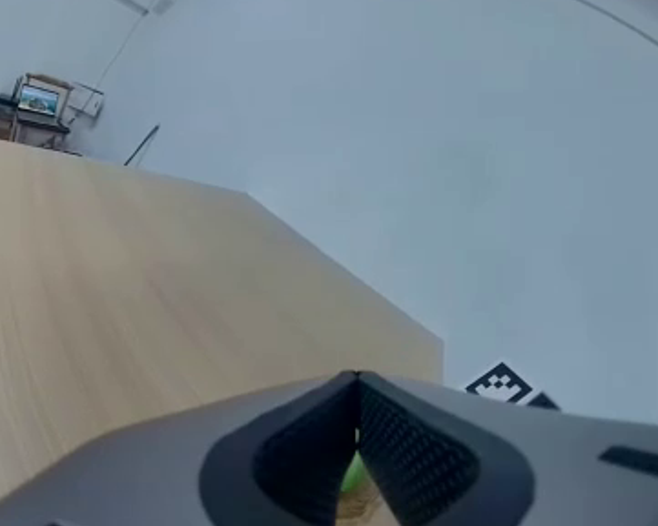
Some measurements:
**delta depth the surface at (179, 15) vs the surface at (480, 80) (centimeters)? Number only.**
71.6

**Measure how far the surface at (108, 224) and the surface at (480, 80) are from each other. [centimeters] Number only.**
111.8

**Any idea how far the surface at (350, 33) is from the surface at (518, 2) (centimeters)? Number only.**
68.5

